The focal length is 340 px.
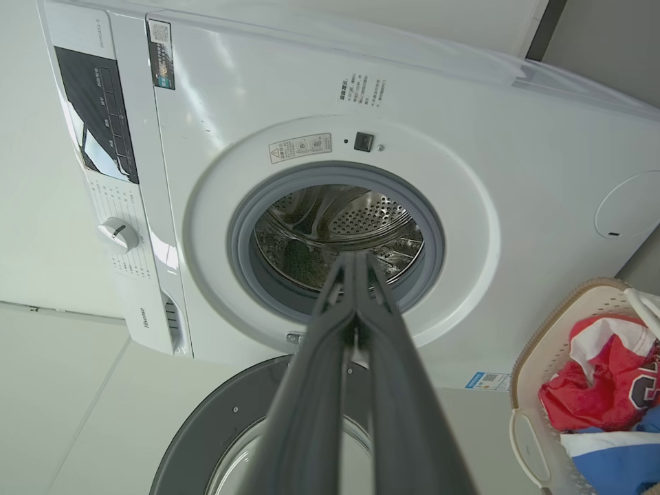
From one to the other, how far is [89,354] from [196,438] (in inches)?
38.61

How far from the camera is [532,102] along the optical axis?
14.34 inches

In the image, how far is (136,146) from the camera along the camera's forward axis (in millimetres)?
431

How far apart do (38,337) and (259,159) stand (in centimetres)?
141.2

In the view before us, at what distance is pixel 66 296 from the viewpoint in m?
1.383

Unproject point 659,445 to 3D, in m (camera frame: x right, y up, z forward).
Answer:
(0.383, -0.231, 0.352)

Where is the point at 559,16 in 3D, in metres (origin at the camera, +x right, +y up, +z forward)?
(0.577, 0.582, 0.785)

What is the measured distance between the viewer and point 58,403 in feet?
3.778

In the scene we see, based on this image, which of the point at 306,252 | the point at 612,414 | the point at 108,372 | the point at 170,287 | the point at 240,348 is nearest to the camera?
the point at 612,414

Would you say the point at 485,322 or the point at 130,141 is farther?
the point at 485,322

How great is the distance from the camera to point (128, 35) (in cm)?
35.2

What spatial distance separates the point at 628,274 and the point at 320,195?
0.671 meters

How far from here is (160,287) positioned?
58.4cm

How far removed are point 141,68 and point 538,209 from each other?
51.8 cm

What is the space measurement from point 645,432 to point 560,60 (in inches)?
31.94

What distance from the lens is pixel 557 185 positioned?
1.392 feet

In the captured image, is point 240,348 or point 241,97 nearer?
point 241,97

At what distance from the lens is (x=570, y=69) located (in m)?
0.730

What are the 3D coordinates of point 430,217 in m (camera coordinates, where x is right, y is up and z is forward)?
(0.146, 0.044, 0.484)

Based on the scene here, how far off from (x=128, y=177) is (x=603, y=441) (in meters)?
0.708

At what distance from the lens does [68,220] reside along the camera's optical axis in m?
1.158

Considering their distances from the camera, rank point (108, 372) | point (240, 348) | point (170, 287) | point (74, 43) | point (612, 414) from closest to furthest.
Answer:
point (74, 43) < point (612, 414) < point (170, 287) < point (240, 348) < point (108, 372)

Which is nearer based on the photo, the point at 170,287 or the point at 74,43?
the point at 74,43
